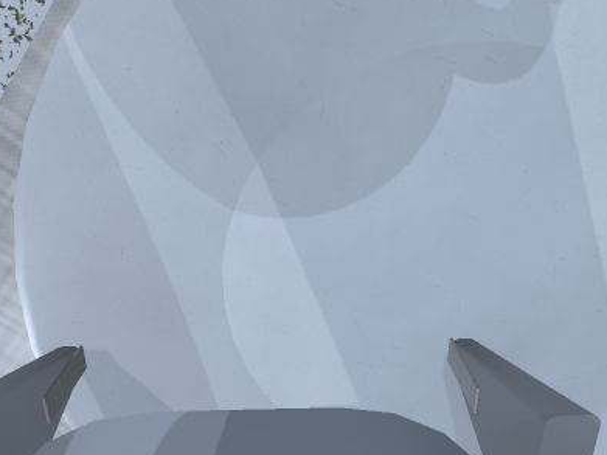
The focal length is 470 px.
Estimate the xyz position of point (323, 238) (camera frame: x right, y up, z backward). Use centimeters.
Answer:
(0.6, -0.3, -14.1)

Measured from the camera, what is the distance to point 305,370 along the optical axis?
0.518ft

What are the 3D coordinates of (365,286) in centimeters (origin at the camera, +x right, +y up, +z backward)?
(1.9, -1.8, -14.6)

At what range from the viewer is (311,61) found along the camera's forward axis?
0.394 feet

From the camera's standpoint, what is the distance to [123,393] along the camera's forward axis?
0.148 m

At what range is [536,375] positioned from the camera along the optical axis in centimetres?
15.7

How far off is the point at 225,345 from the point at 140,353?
0.086ft

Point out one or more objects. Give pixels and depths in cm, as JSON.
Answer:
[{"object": "plate", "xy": [447, 156], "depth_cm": 13.1}]

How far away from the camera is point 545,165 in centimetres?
13.2

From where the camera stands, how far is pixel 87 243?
0.130 m

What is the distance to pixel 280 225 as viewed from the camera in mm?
139

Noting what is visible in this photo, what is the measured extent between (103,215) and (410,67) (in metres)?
0.092

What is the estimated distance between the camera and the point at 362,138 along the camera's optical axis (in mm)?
130
